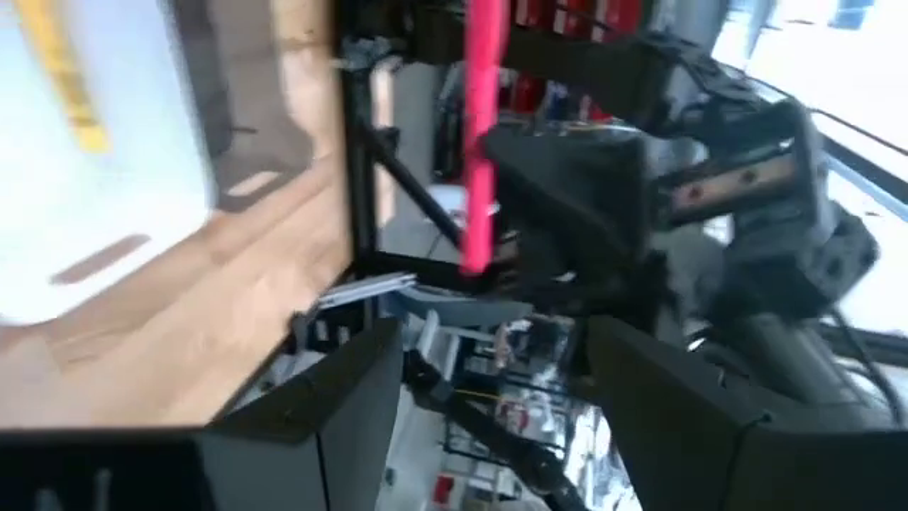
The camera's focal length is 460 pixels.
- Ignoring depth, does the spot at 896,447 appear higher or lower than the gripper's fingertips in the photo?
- Lower
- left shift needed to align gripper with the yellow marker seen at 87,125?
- Yes
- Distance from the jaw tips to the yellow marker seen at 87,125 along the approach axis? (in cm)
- ~20.7 centimeters
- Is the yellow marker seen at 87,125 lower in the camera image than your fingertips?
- No
